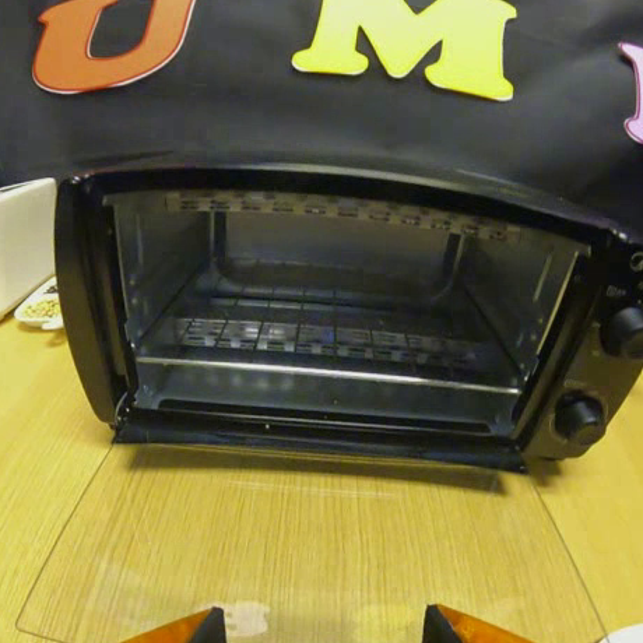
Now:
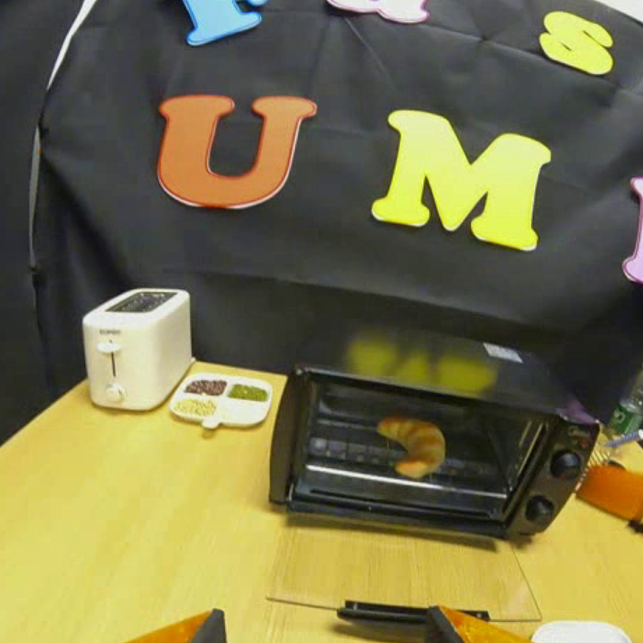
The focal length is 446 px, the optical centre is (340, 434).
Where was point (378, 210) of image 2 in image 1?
[300, 61]
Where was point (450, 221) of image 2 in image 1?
[397, 68]
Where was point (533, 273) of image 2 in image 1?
[512, 125]
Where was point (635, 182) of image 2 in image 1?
[623, 46]
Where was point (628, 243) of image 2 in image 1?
[626, 103]
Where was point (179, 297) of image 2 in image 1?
[36, 183]
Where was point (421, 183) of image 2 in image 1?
[354, 33]
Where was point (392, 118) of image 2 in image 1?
out of view
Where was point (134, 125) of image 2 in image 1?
[12, 40]
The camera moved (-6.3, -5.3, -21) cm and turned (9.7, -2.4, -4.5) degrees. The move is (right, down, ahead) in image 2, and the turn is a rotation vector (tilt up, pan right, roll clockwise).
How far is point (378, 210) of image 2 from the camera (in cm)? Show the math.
Match in image 1: (300, 61)
Lens distortion: too large to triangulate
Depth by eye ≈ 69.8 cm
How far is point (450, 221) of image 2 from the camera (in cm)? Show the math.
Match in image 1: (397, 68)
Lens distortion: too large to triangulate
Depth by eye ≈ 70.6 cm
